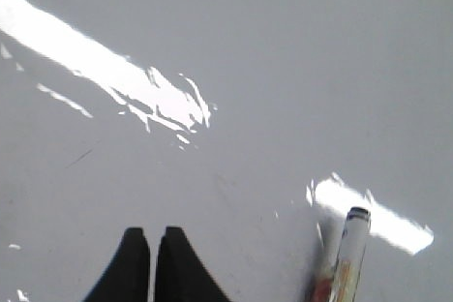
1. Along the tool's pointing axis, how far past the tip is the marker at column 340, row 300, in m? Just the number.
0.153
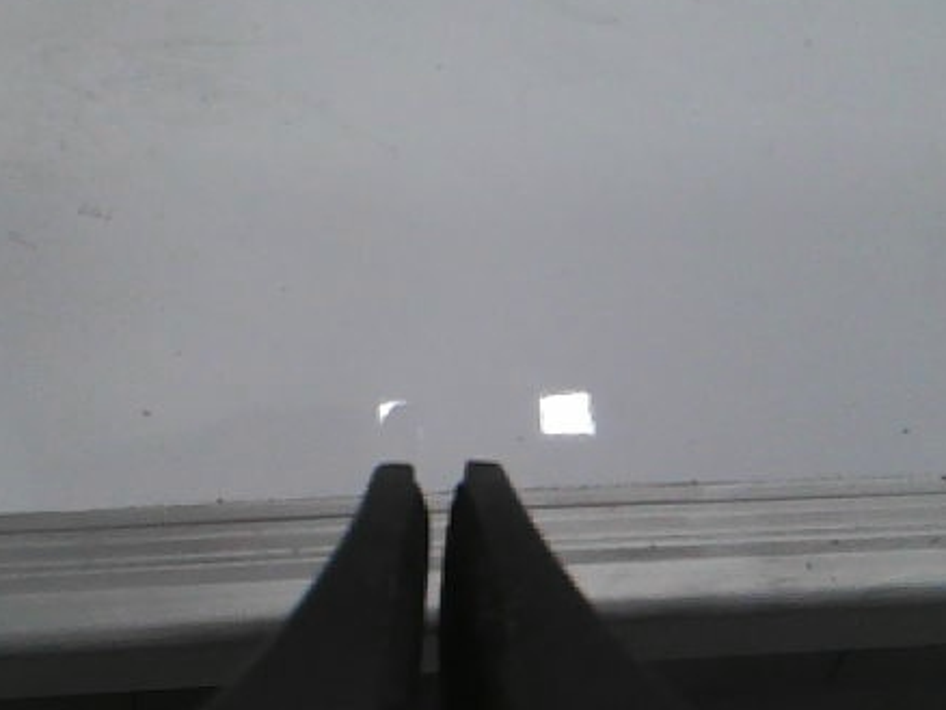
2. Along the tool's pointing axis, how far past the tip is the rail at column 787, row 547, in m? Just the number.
0.052
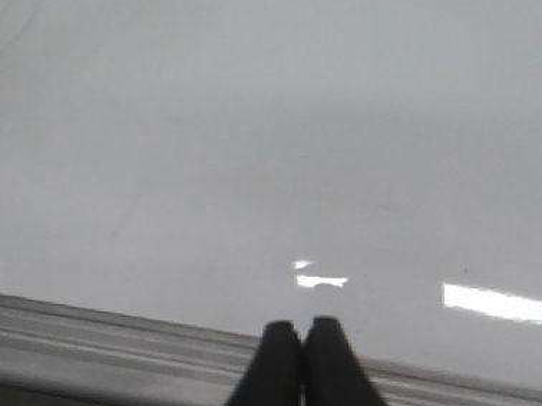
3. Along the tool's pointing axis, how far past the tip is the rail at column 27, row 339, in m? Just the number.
0.038
